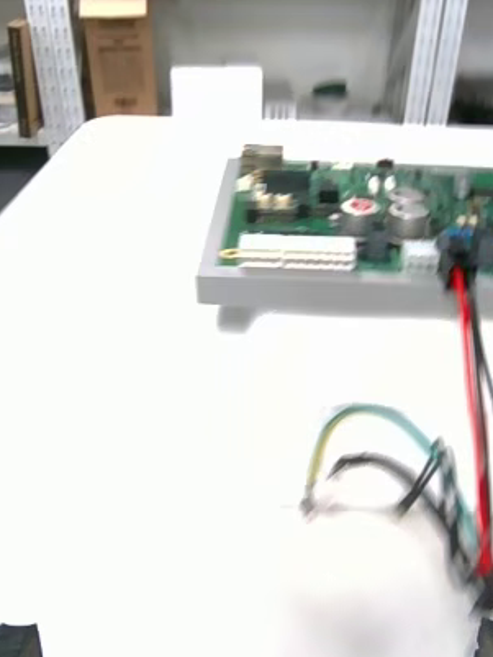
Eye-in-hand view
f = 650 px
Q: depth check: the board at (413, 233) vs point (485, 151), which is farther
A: point (485, 151)
